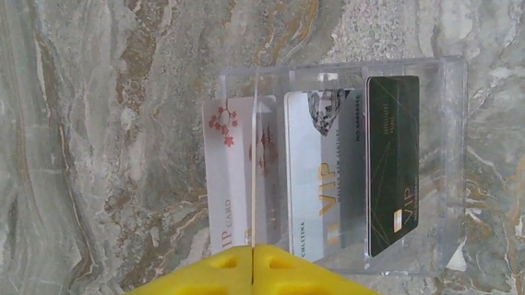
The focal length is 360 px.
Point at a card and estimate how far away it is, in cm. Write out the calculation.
Pixel: (391, 96)
Opposite edges: (392, 76), (392, 243)
Span in the image = 243 - 76 = 167 px
Real span ~ 8.5 cm
Distance = focal length * real span / span in the image = 360 * 8.5 / 167 = 18.3 cm
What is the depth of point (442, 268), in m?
0.211
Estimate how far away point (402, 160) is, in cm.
18.7
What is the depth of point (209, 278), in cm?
7.2
